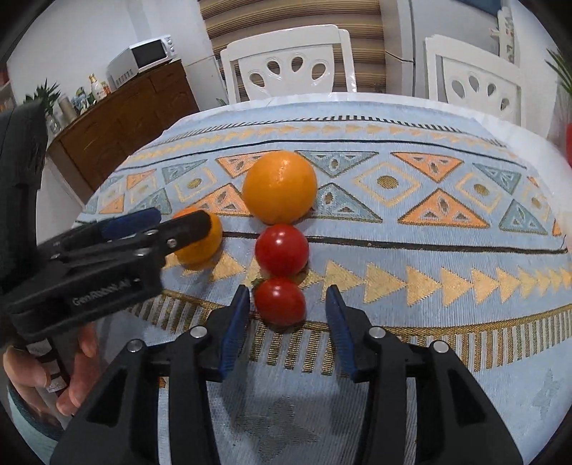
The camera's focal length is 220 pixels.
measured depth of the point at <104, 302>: 7 cm.
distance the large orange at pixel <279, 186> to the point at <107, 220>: 14 cm.
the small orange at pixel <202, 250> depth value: 15 cm.
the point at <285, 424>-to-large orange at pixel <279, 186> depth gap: 6 cm.
